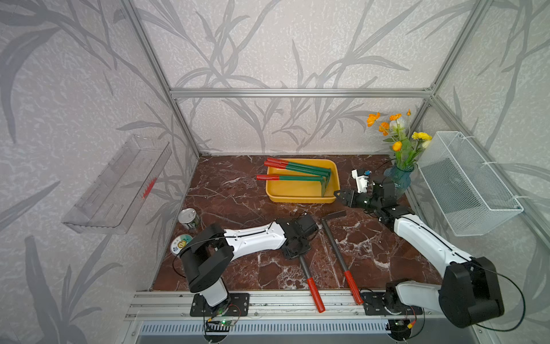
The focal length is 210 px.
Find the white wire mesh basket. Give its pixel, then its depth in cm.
(446, 171), 99.1 cm
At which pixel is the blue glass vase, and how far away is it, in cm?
(399, 175), 92.9 cm
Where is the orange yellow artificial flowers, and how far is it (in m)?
(405, 147), 0.891 m
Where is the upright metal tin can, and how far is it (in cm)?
(188, 217), 91.5 cm
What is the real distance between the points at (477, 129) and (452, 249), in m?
0.547
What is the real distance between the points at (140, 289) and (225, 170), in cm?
62.1
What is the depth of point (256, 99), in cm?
101.4
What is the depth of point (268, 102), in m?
1.026
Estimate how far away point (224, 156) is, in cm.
124.1
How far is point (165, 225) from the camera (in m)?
0.966
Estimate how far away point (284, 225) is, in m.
0.621
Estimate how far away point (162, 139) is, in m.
0.947
